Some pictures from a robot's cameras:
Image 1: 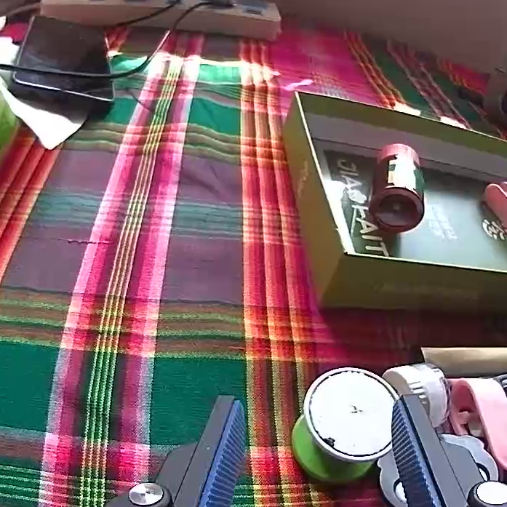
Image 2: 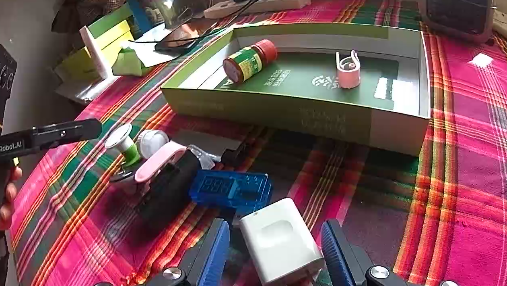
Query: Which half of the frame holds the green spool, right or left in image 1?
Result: right
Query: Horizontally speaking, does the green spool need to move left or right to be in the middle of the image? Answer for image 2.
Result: right
